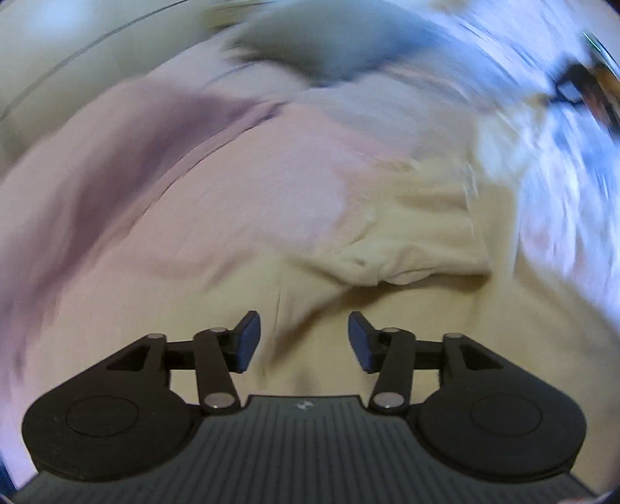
(1) what depth is the cream garment at (422,237) at
A: 179 millimeters
B: 255 millimeters
C: 363 millimeters
D: 515 millimeters
Solution: B
(2) Is point (159,319) or is point (525,113) the farther one from the camera?
A: point (159,319)
B: point (525,113)
Solution: B
(3) Give the depth of the pink garment at (128,175) relative to the camera.
A: 346 millimeters
B: 87 millimeters
C: 173 millimeters
Solution: A
(4) Estimate, in the real 3D scene, the distance from point (393,344) to the cream garment at (422,237).
A: 381 millimeters
B: 188 millimeters
Solution: B
